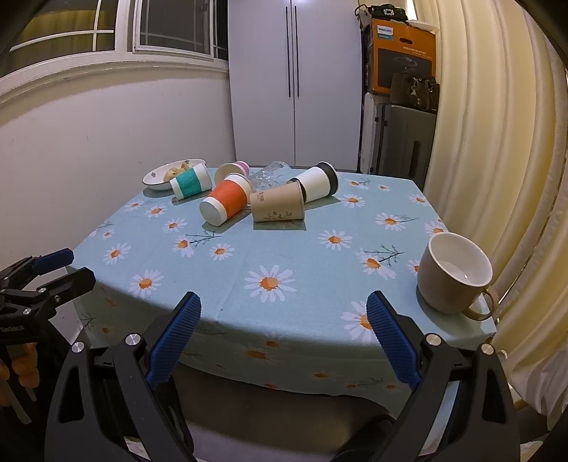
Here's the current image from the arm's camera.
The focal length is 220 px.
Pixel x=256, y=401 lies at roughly 46.2 centimetres from the camera.
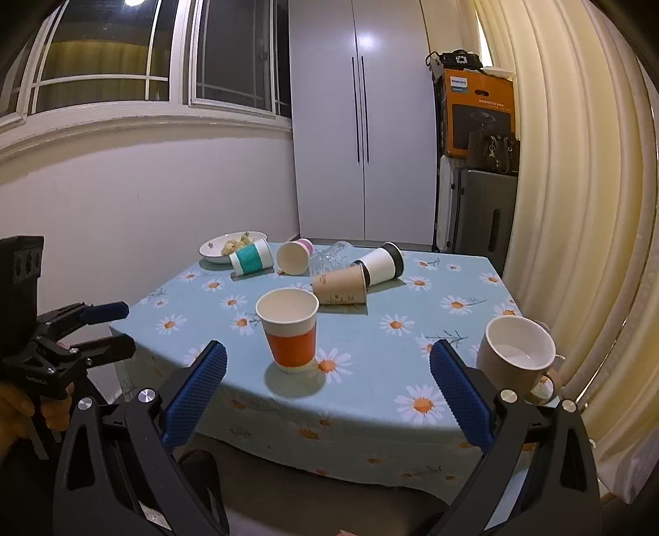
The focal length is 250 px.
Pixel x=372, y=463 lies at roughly 28.3 centimetres from the camera.
